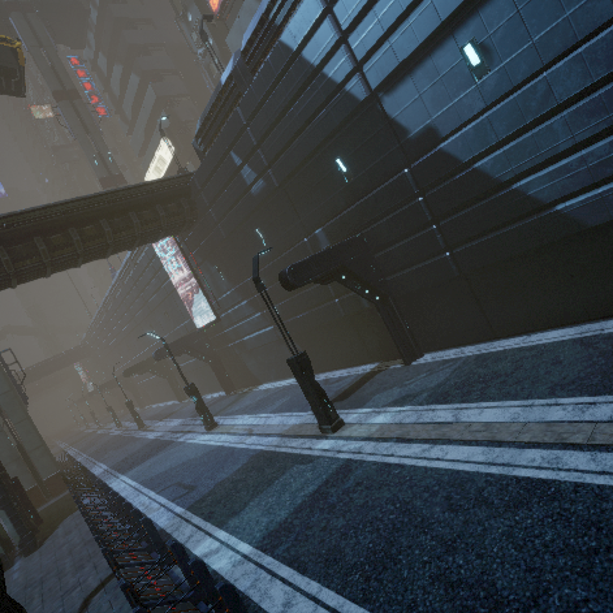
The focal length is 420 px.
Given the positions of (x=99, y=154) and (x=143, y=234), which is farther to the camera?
(x=99, y=154)

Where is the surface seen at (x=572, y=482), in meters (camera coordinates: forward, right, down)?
(5.60, 3.74, 2.46)

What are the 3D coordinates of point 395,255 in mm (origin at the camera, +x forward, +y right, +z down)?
(13854, 3052, -1733)

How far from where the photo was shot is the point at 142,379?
50330 mm

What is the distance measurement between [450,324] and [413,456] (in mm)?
6148

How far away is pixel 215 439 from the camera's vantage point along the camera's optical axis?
62.4 feet

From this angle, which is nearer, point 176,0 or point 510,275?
point 510,275

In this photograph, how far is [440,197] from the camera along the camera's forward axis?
1164 centimetres

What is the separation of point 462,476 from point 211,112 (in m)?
18.5

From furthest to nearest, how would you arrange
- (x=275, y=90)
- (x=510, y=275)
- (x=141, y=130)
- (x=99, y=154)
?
1. (x=141, y=130)
2. (x=99, y=154)
3. (x=275, y=90)
4. (x=510, y=275)

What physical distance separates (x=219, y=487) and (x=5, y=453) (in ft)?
59.9

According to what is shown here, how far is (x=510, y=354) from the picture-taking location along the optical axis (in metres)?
10.8

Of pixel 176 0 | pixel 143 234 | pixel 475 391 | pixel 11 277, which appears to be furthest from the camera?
pixel 176 0

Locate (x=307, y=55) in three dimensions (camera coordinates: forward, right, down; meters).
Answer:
(13.14, 0.09, -8.05)

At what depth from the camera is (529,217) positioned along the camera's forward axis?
396 inches

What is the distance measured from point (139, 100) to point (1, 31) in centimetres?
1325

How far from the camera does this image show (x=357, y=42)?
11.6 m

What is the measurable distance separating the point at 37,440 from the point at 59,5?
43.9 m

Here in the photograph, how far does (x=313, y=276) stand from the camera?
13088 mm

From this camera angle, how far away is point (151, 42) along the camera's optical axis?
4598 centimetres

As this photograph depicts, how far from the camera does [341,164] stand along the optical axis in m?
14.1

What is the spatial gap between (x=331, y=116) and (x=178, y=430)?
20186mm
